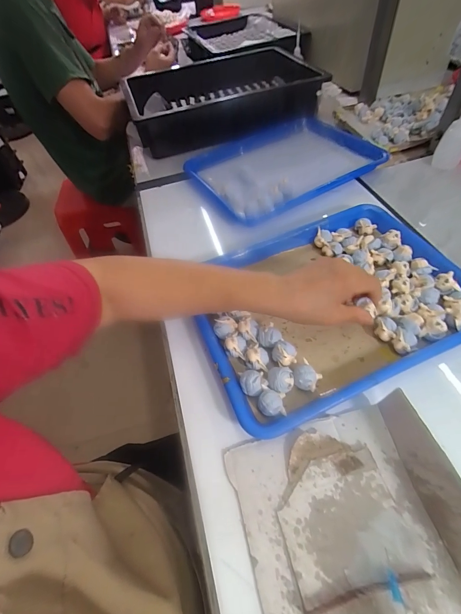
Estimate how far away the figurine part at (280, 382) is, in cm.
32.1
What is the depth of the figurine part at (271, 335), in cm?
35.3
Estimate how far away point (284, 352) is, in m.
0.325
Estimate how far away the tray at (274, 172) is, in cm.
58.8
